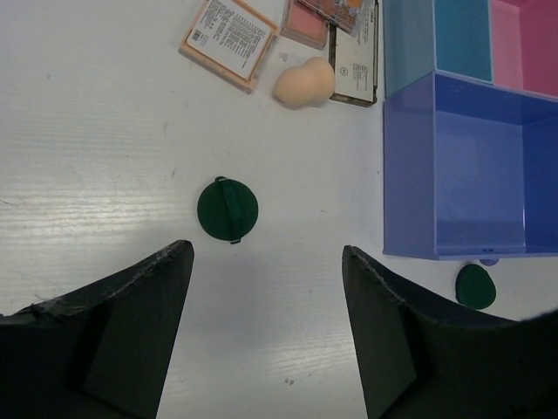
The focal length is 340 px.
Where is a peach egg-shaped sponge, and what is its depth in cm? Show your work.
Location: (302, 85)
Endpoints: (277, 98), (333, 72)
Apparent size = sqrt((333 - 277)^2 + (98 - 72)^2) = 62 px
Actual size ≈ 5.5 cm
Distance from the camera = focal length * actual size / apparent size = 340 * 5.5 / 62 = 30.2 cm
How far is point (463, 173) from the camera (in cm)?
39.9
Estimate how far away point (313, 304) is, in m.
0.324
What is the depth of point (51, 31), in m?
0.258
